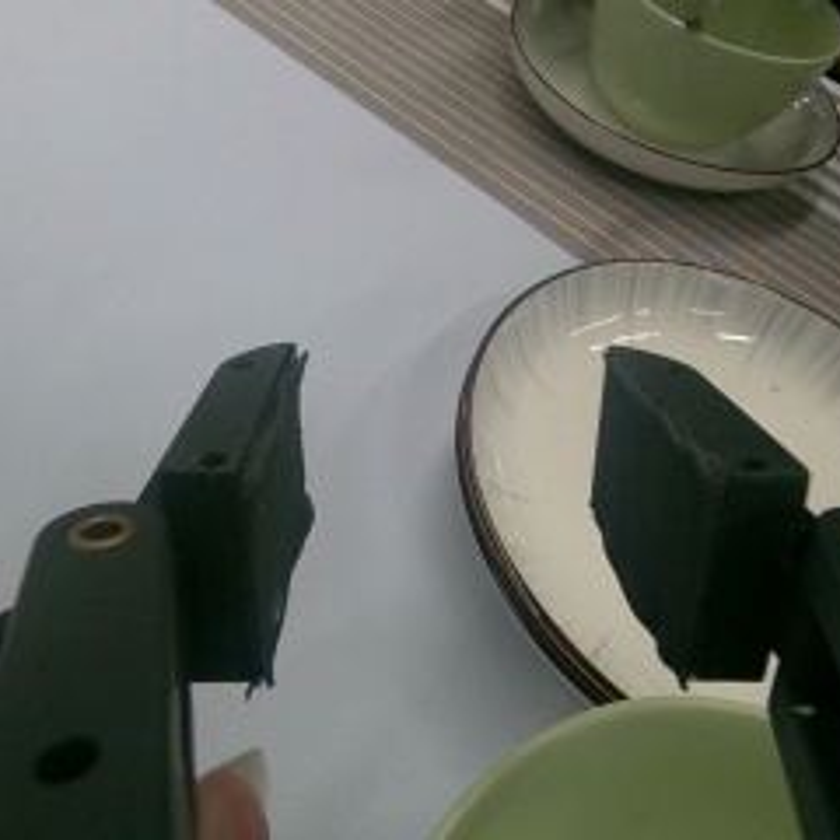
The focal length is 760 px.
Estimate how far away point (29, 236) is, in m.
0.274
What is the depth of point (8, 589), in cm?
19.9
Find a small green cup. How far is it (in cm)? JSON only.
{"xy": [705, 61], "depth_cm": 32.8}
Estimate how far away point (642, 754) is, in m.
0.132
